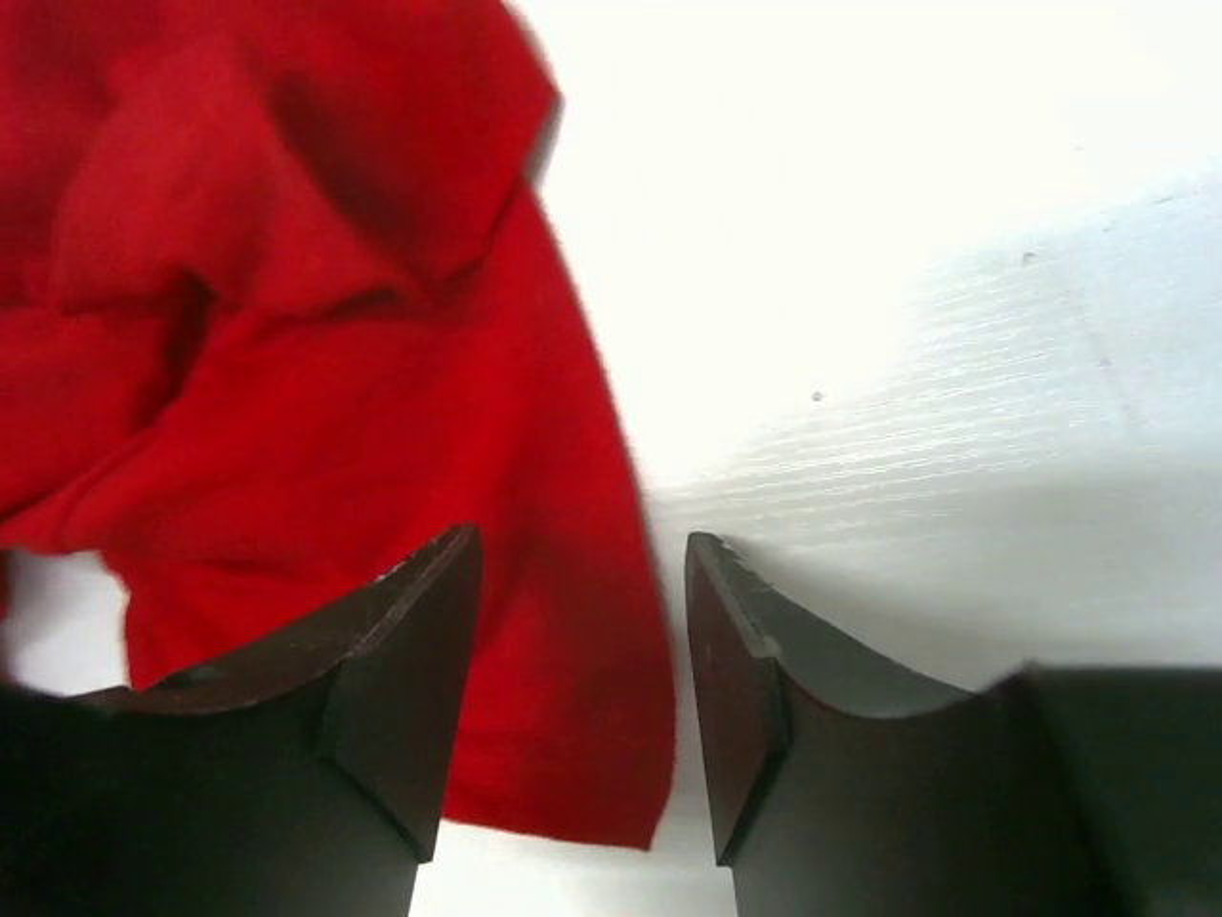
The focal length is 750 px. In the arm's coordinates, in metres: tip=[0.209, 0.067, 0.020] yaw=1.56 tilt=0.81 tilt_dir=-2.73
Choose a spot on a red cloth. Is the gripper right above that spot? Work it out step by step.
Red cloth: at (294, 342)
Spot straight below the gripper: (600, 541)
Gap right in the picture ≈ -0.078 m
Gap up in the picture ≈ 0.041 m
Picture right, in the arm's axes = (cos(yaw), sin(yaw)) = (cos(1.56), sin(1.56)) = (0.011, 1.000)
Picture up, in the arm's axes = (-sin(yaw), cos(yaw)) = (-1.000, 0.011)
Move = gap right · picture right + gap up · picture up = -0.078 · (0.011, 1.000) + 0.041 · (-1.000, 0.011) = (-0.042, -0.078) m
Target = tip + move = (0.209, 0.067) + (-0.042, -0.078) = (0.167, -0.011) m
Distance to move = √((-0.042)² + (-0.078)²) = 0.089 m
Lined up (within 0.02 m)? 0.089 ≥ 0.02, so no
